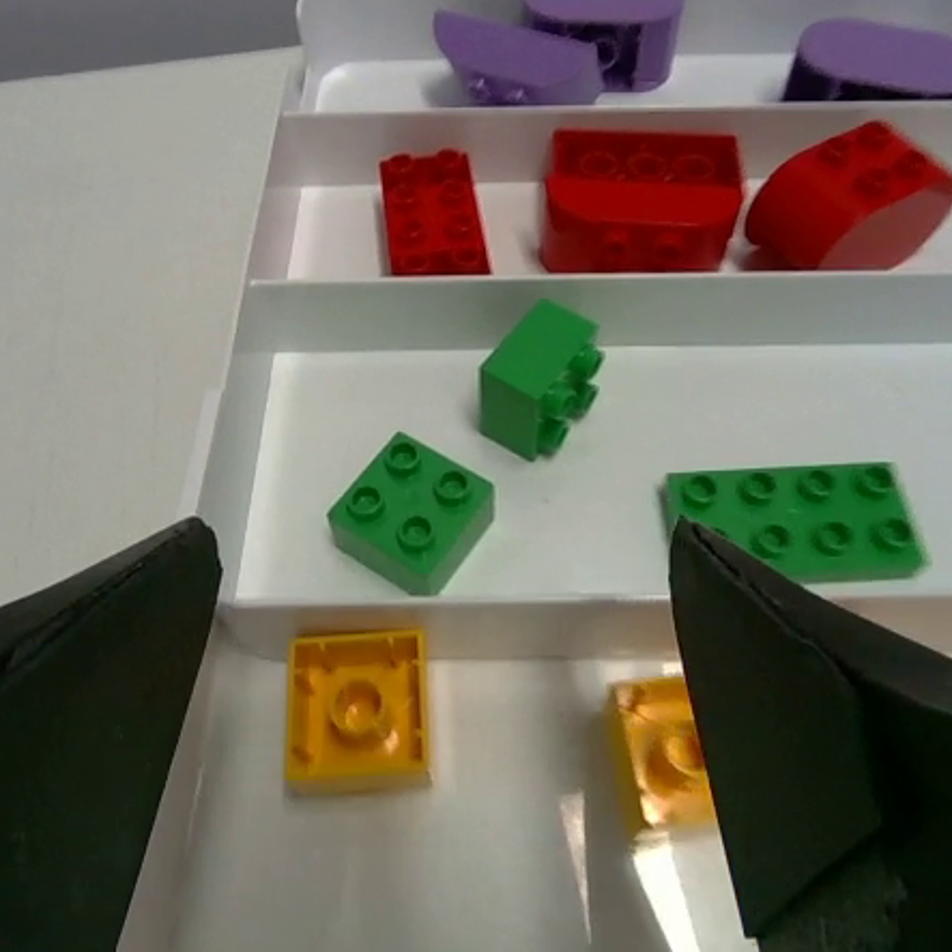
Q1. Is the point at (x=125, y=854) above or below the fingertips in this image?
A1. below

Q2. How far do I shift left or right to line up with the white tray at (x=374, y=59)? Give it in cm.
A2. 4 to the left

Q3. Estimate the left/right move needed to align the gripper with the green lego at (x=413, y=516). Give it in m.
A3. 0.01 to the left

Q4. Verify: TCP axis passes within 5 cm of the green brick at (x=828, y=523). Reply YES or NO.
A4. NO

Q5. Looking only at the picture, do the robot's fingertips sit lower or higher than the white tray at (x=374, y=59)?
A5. lower

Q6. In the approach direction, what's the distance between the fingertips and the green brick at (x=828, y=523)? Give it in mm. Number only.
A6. 42

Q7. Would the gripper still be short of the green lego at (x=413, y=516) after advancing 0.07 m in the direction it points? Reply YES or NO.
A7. NO

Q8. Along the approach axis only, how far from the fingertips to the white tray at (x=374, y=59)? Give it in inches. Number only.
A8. 11

